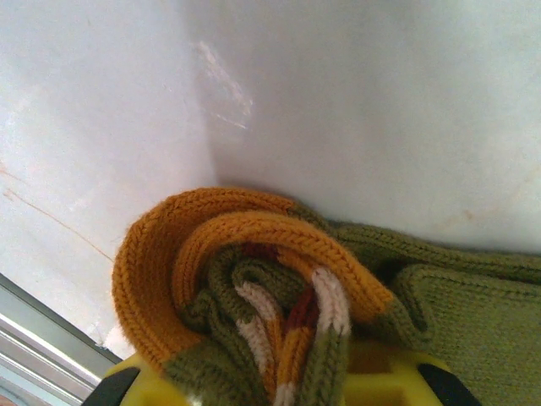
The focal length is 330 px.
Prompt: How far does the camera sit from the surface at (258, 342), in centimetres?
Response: Around 6.6 cm.

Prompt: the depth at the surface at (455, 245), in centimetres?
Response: I'd say 6.1 cm.

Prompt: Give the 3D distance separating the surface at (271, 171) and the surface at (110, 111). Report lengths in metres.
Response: Roughly 0.032 m in a straight line.

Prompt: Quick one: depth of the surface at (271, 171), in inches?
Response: 2.4 in from the camera.

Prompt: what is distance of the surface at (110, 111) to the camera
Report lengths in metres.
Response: About 0.062 m from the camera.

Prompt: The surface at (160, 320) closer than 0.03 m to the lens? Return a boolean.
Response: False

